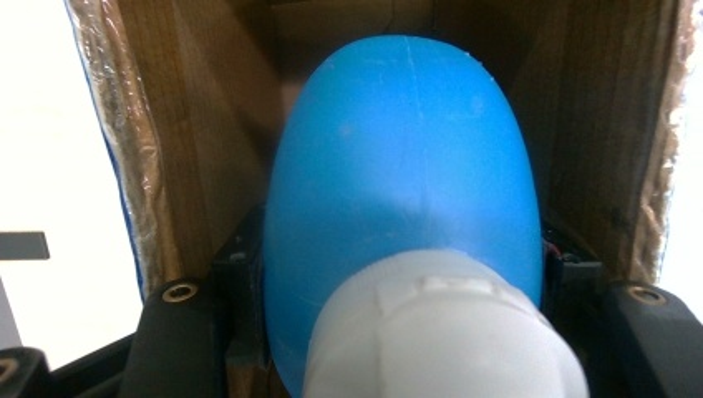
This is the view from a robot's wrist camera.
**Estimate the depth separation of pixel (111, 319) relative to pixel (151, 52).
(a) 40.6 cm
(b) 8.5 cm
(c) 18.6 cm**
c

**Is pixel (352, 252) out past 12 cm from the camera?
(a) Yes
(b) No**
b

**is pixel (72, 274) behind pixel (281, 332) depth-wise
(a) No
(b) Yes**
b

**What's the range from the camera to pixel (63, 141)?
(a) 151.2 cm
(b) 22.4 cm
(c) 42.3 cm
(d) 80.0 cm**
b

**depth from camera for pixel (33, 168)
(a) 14.8 cm
(b) 6.2 cm
(c) 9.5 cm
(d) 22.8 cm**
d

**Any idea how far pixel (33, 168) is from pixel (63, 141)?
(a) 2.9 cm
(b) 6.2 cm**
a

